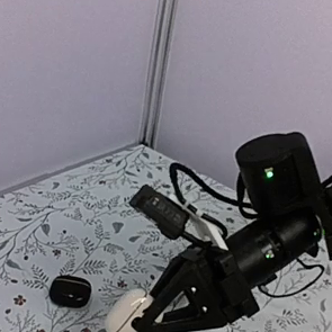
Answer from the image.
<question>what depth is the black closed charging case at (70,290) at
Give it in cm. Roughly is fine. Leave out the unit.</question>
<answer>47</answer>
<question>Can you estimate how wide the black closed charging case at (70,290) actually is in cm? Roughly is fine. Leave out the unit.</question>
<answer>5</answer>
